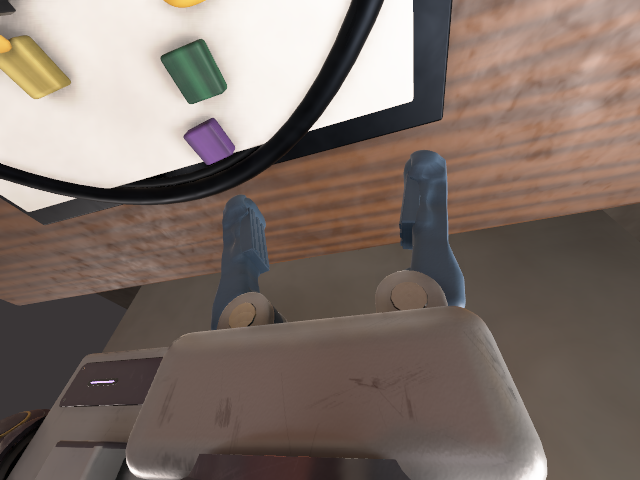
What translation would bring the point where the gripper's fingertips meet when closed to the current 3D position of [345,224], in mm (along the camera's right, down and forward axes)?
(58, -13, 459)

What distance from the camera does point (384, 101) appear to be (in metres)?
0.350

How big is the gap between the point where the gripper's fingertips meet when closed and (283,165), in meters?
0.372

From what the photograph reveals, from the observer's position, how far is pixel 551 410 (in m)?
0.878

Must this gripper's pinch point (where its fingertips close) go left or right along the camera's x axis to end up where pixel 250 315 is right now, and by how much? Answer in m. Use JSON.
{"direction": "left", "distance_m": 0.025}

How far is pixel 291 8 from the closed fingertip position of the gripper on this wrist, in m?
0.295

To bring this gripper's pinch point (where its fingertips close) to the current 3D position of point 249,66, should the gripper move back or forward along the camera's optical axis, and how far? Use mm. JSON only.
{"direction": "forward", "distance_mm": 201}

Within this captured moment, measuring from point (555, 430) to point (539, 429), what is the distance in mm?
47

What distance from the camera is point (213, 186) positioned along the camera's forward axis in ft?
1.478

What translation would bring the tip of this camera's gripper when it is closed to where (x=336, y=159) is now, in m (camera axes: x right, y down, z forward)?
(0.028, -0.128, 0.332)

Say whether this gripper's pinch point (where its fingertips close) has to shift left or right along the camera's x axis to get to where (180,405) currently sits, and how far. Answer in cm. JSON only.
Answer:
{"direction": "left", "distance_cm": 3.1}

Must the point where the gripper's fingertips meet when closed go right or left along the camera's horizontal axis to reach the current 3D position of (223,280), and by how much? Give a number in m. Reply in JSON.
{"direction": "left", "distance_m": 0.040}

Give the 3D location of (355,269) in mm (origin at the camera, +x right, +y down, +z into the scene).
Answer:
(226, 188, 1524)

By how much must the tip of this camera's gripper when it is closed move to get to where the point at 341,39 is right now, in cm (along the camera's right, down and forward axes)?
(2.3, -21.9, 17.0)

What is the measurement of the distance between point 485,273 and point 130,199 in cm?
151.2

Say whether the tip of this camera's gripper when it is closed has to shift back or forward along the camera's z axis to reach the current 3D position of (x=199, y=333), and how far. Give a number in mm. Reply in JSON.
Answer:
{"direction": "back", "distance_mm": 61}

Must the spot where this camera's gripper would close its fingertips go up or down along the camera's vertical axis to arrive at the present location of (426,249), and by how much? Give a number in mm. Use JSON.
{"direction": "down", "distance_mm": 27}

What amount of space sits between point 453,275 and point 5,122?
25.93 inches

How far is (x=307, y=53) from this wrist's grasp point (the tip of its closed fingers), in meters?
0.289

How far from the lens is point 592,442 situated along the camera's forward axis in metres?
0.803
